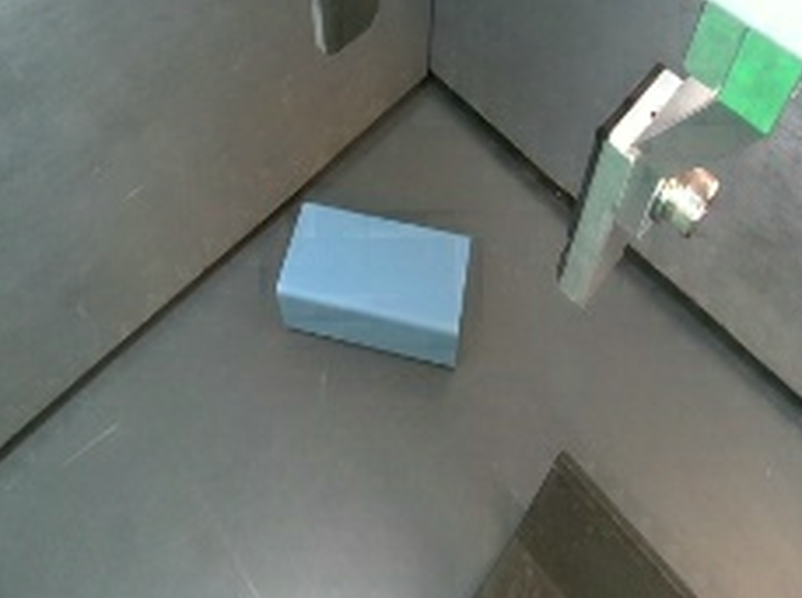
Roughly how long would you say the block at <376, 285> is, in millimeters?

99 millimeters.

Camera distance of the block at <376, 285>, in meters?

0.298 meters.

